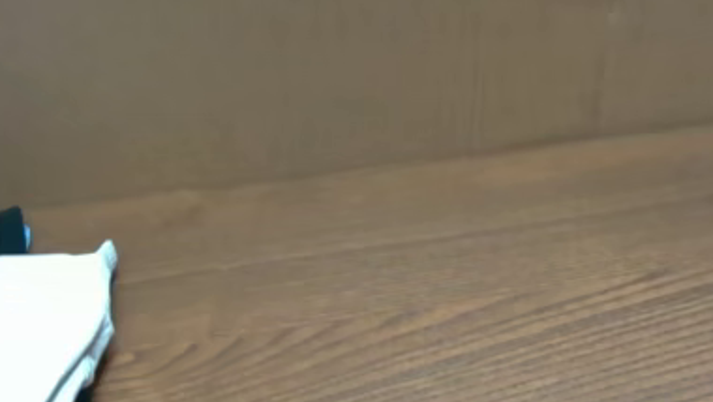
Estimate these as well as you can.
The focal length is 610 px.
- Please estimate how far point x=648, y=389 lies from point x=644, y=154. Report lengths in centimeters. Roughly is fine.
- Around 35 cm, point to point.
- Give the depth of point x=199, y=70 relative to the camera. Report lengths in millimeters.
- Roughly 557 mm.
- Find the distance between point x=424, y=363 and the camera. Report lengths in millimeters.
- Estimated at 361 mm.
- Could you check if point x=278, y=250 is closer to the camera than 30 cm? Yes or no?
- No.
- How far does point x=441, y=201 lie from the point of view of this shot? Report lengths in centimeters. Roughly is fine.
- Point x=441, y=201 sits about 55 cm away.
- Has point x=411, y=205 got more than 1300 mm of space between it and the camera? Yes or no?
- No.
